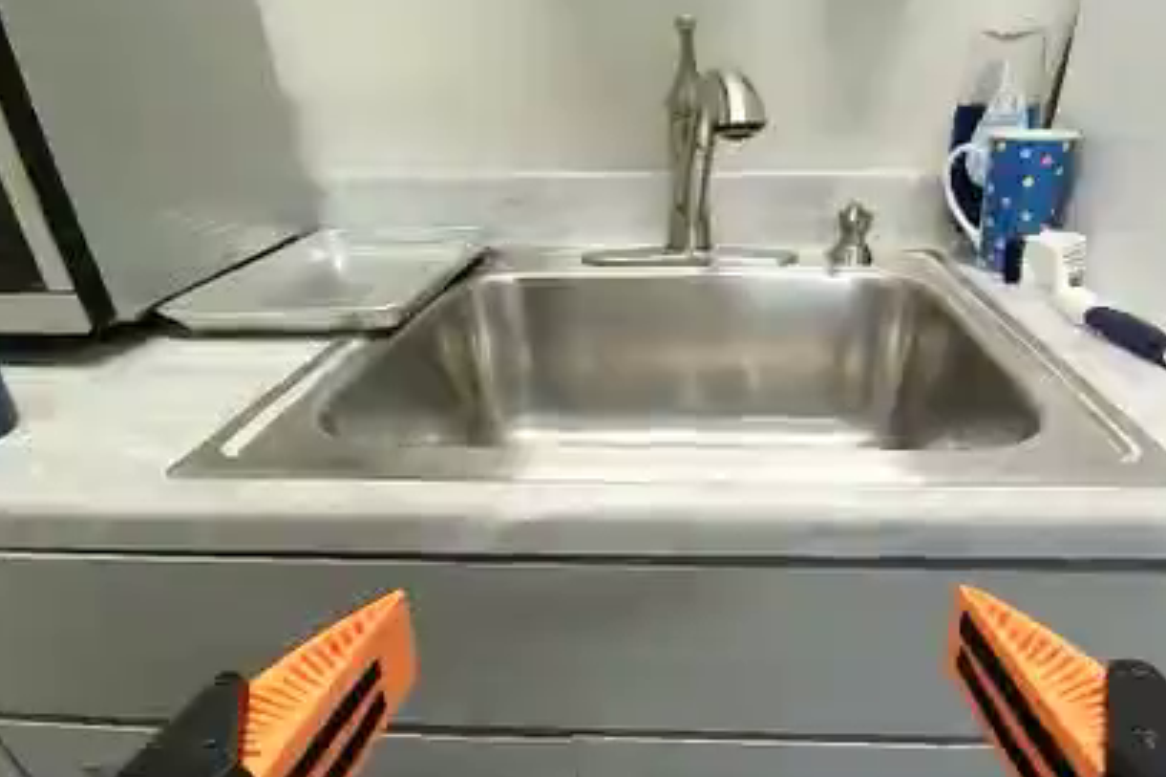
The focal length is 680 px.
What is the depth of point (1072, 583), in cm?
41.0
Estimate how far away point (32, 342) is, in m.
0.608
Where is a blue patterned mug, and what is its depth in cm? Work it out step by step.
Position in the image: (1029, 161)
Edges: (1008, 246), (1015, 131)
Apparent size = √((1015 − 1008)² + (246 − 131)²) = 115 px
Physical size ≈ 11.5 cm
Distance = focal length × physical size ÷ apparent size = 680 × 11.5 ÷ 115 = 68.0 cm
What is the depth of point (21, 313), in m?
0.550
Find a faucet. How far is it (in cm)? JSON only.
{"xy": [711, 110], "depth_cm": 58.3}
